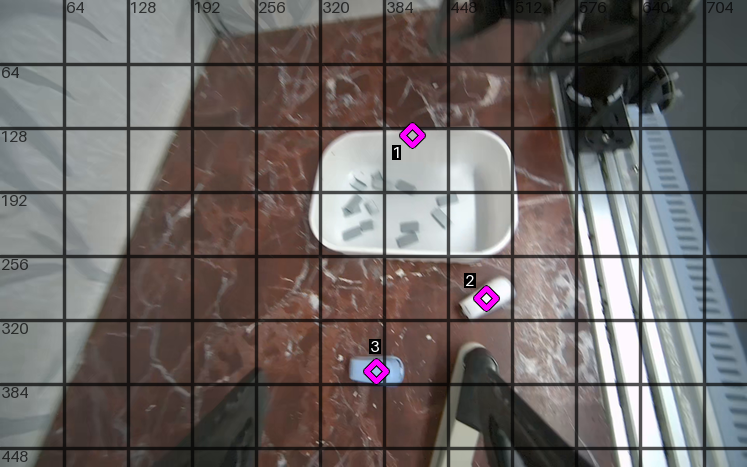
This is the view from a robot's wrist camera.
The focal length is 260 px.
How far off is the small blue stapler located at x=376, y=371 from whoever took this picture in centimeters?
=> 28.8 cm.
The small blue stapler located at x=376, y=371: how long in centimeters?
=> 6.3 cm.
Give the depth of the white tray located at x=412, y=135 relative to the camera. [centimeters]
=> 35.8 cm.
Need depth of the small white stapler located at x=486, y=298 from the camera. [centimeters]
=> 29.5 cm.
